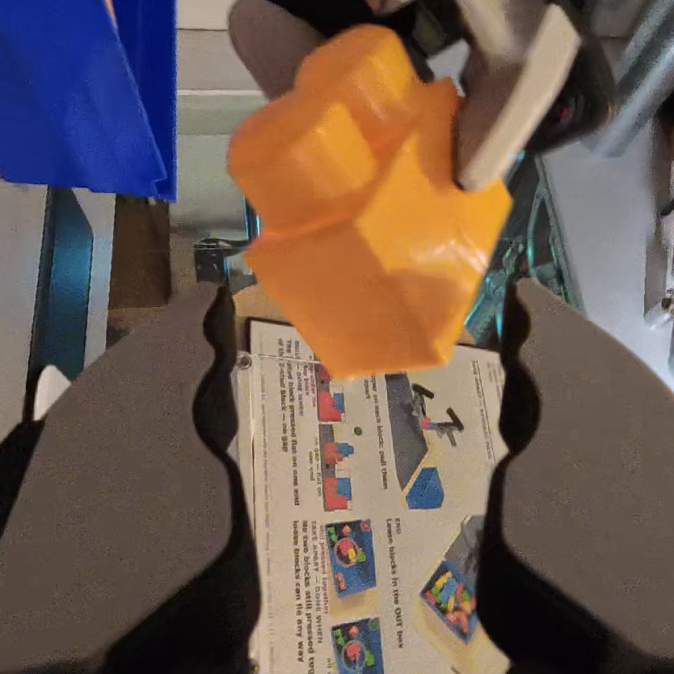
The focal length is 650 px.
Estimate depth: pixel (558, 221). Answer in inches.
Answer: Around 131.5 inches
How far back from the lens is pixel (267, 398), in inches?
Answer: Around 18.4 inches
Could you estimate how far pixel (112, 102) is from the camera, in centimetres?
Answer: Around 32.9 centimetres
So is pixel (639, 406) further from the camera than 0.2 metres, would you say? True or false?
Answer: False
